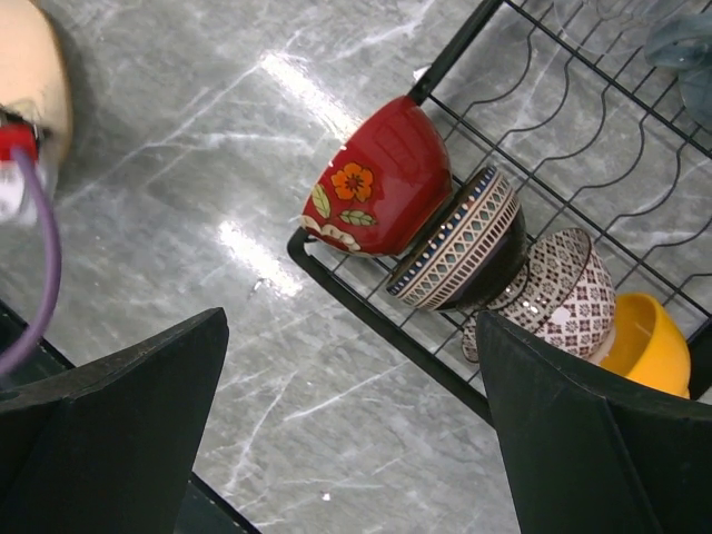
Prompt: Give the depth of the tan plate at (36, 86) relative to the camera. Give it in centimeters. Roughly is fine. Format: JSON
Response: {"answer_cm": 39}

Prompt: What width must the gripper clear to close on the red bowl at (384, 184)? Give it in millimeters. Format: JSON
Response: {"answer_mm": 68}

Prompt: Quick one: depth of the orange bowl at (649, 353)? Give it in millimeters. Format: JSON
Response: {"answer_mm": 253}

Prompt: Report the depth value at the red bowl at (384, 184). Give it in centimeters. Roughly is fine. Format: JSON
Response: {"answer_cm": 26}

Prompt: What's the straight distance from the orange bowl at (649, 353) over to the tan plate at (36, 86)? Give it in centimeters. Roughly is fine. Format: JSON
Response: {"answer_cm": 52}

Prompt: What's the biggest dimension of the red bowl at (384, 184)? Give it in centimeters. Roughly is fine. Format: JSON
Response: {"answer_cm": 10}

